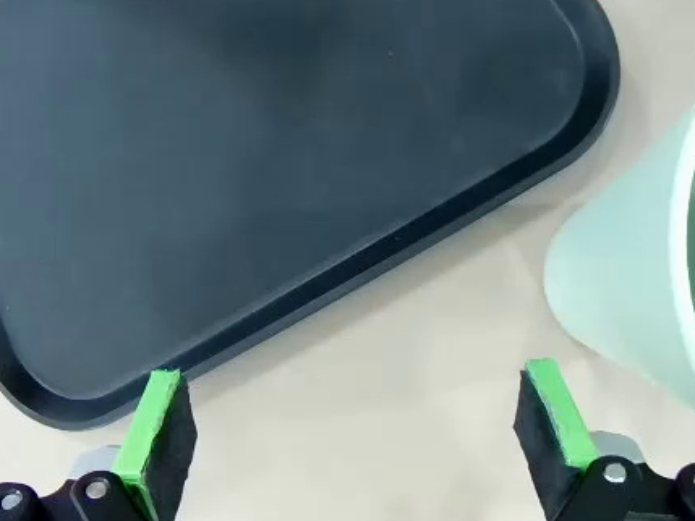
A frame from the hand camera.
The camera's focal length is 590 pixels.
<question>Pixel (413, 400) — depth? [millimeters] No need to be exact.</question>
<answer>250 millimetres</answer>
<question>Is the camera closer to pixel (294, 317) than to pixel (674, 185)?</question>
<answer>No</answer>
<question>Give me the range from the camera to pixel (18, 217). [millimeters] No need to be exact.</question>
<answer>275 millimetres</answer>
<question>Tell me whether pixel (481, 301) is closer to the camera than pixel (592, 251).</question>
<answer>No</answer>
